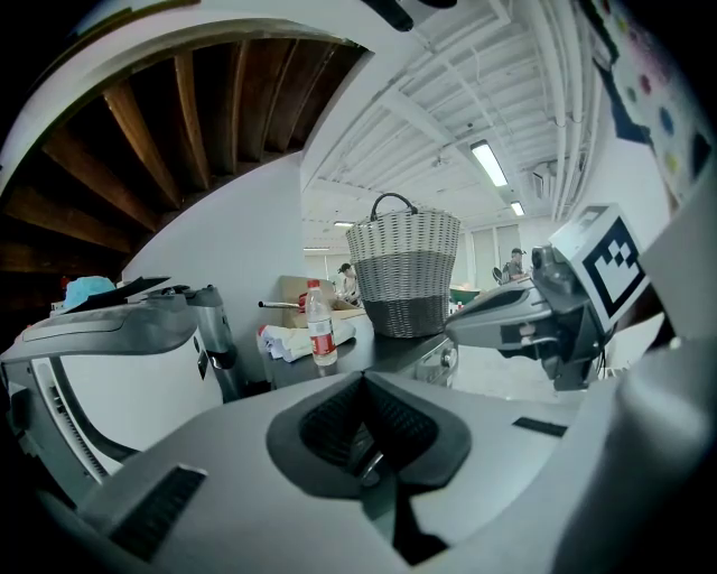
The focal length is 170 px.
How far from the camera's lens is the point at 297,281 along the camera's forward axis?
162.9 cm

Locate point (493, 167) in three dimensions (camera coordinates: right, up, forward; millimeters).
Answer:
(1564, 1407, 1424)

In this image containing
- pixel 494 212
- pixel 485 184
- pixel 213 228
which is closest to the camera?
pixel 213 228

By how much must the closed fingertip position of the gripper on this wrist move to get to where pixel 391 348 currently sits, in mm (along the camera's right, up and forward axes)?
(87, -132, 382)

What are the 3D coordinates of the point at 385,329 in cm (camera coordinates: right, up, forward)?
(9.1, -14.7, 58.0)

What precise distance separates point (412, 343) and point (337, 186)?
110.48 inches

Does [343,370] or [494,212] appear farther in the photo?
[494,212]

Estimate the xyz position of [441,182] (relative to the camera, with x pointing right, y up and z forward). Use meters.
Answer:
(1.423, 1.833, 2.498)

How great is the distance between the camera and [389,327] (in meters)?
0.570

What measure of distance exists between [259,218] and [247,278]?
0.588m

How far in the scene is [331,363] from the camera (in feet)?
1.388

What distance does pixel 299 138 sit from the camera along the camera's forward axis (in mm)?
1397

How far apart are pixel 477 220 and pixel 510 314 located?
5574mm

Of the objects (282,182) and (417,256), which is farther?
(282,182)

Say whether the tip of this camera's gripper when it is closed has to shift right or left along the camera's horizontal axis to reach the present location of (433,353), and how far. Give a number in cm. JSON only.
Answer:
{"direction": "right", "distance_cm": 20.0}

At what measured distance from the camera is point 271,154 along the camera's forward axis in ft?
4.347

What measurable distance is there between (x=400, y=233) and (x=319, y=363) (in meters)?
0.435

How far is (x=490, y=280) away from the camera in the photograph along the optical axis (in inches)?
179.65

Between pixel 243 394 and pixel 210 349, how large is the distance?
0.414 meters

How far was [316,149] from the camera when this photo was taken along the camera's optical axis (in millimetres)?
1399

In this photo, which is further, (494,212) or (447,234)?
(494,212)

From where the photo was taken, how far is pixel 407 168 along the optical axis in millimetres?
2183

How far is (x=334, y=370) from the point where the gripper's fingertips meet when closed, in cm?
33.2

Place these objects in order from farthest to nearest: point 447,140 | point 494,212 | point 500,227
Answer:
point 500,227
point 494,212
point 447,140

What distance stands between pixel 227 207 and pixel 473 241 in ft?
20.315

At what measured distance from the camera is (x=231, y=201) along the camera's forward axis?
1216 millimetres

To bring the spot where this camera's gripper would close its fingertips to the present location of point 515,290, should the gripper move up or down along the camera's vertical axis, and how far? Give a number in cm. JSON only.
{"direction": "up", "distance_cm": 5.0}
